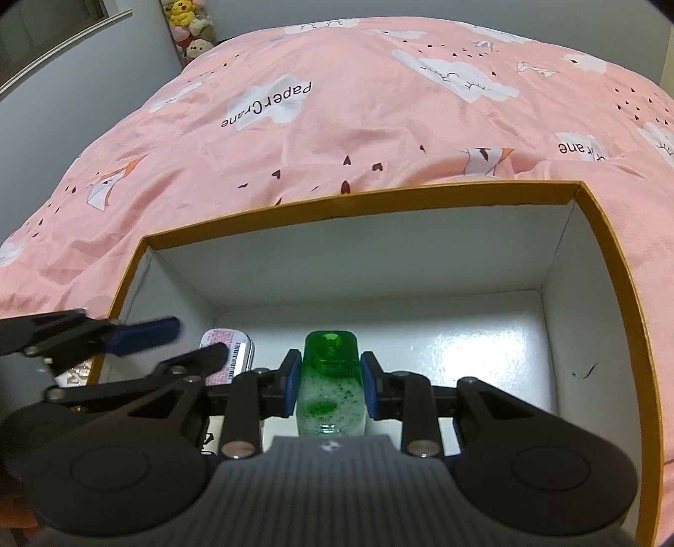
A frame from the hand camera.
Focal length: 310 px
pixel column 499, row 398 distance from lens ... 7.4 centimeters.
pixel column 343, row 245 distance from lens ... 19.5 centimeters.
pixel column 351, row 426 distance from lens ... 12.0 centimeters.
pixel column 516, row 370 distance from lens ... 18.9 centimeters.
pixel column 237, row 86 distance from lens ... 46.5 centimeters.
